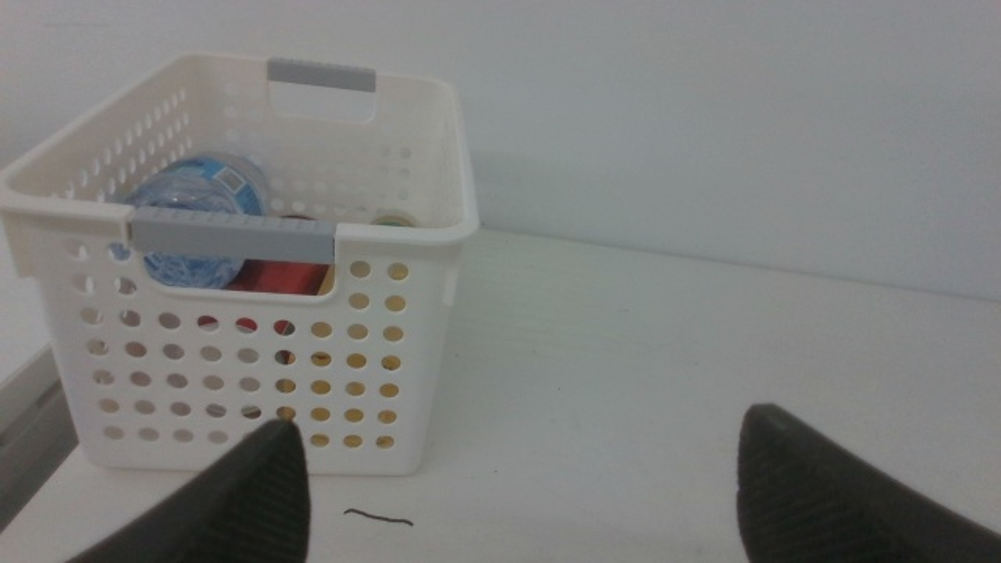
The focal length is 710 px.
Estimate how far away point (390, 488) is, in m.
0.354
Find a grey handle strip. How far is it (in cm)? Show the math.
Location: (321, 74)
Edge pixels: (267, 69), (374, 81)
Size in the image = √((374 - 267)² + (81 - 69)²) = 108 px
Physical size ≈ 7.2 cm
Depth = focal length × physical size / size in the image = 710 × 7.2 / 108 = 47.3 cm
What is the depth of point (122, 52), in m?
0.591
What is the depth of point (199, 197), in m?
0.378
